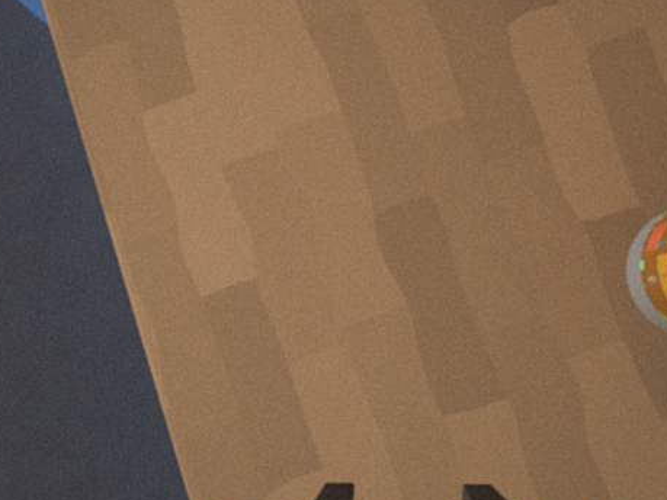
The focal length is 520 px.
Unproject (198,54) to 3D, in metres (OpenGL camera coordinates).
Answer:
(-0.069, 0.100, -0.284)

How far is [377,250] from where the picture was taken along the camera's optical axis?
0.25 m

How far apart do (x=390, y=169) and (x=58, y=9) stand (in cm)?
19.7

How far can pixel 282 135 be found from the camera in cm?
27.0

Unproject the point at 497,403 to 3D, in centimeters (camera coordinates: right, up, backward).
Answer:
(7.7, -7.2, -23.5)

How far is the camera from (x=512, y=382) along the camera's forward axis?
235 mm

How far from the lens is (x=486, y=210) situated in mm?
250

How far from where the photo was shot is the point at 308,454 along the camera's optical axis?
244 millimetres

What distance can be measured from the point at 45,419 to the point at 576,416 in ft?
1.70

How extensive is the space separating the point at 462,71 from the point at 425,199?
6.7 centimetres

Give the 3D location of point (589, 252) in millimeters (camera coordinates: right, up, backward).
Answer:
(121, -1, -240)

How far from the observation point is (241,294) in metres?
0.26

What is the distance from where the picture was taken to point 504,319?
24.0cm

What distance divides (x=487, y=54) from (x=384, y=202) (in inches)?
3.55

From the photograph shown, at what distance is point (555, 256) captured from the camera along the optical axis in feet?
0.79

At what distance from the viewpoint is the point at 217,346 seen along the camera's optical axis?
0.847 feet
